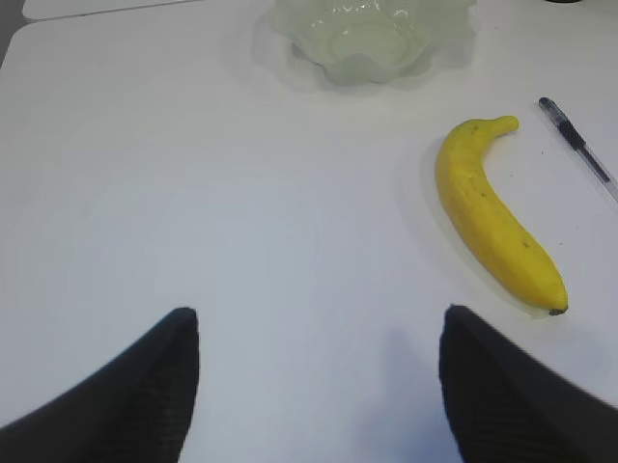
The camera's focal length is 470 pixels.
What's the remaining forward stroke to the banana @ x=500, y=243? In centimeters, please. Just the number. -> 22
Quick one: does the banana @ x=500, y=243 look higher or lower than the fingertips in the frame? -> higher
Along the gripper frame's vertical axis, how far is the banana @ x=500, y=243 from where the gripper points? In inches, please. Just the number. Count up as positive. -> -3
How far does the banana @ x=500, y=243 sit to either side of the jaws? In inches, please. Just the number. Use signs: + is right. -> 5
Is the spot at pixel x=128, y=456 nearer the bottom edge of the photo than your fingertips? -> yes
